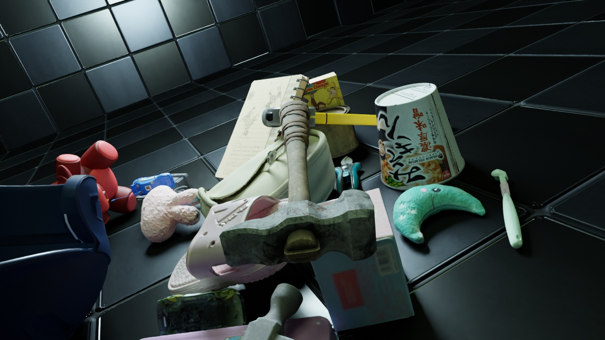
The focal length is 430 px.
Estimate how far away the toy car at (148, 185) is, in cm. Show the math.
Edge pixels: (131, 190), (173, 178)
Actual size ≈ 7.8 cm
Size in pixels = √((173 − 131)² + (190 − 178)²) = 44 px
Depth = focal length × actual size / size in pixels = 430 × 7.8 / 44 = 76.2 cm
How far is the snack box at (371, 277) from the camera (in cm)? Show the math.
Edge pixels: (366, 191), (406, 317)
Actual size ≈ 13.1 cm
Size in pixels = √((406 − 366)² + (317 − 191)²) = 132 px
Depth = focal length × actual size / size in pixels = 430 × 13.1 / 132 = 42.7 cm
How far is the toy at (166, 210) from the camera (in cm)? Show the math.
Edge pixels: (141, 213), (200, 213)
Actual size ≈ 9.8 cm
Size in pixels = 200 − 141 = 59 px
Depth = focal length × actual size / size in pixels = 430 × 9.8 / 59 = 71.4 cm
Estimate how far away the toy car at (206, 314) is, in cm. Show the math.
Edge pixels: (157, 317), (244, 305)
Actual size ≈ 9.4 cm
Size in pixels = √((244 − 157)² + (317 − 305)²) = 88 px
Depth = focal length × actual size / size in pixels = 430 × 9.4 / 88 = 45.9 cm
